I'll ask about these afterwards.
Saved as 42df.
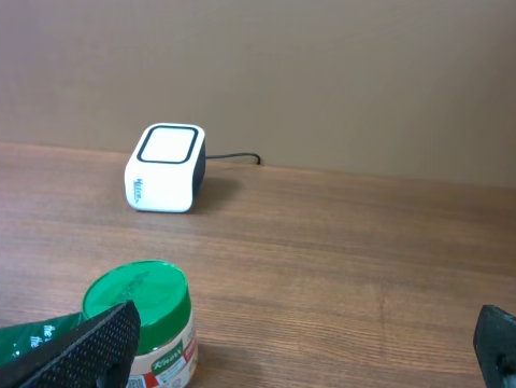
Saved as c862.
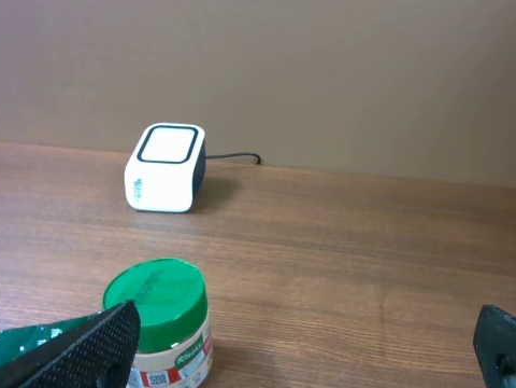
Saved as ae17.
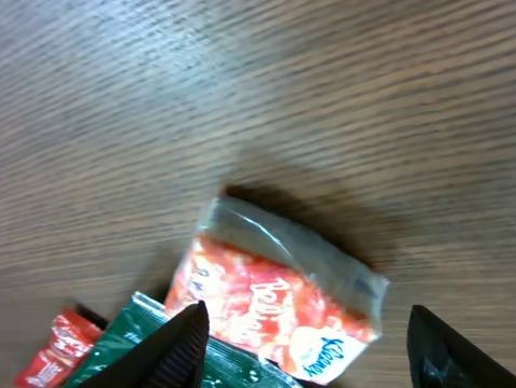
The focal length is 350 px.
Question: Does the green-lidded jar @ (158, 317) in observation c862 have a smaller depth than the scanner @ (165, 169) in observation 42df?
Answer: yes

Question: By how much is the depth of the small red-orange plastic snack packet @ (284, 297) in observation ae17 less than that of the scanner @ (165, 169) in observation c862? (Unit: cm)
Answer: 34.2 centimeters

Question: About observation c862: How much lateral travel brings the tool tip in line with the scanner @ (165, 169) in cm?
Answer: left 18.8 centimeters

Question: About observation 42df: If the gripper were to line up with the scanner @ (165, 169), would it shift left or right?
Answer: left

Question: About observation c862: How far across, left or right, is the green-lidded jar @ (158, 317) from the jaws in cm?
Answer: left 9.1 centimeters

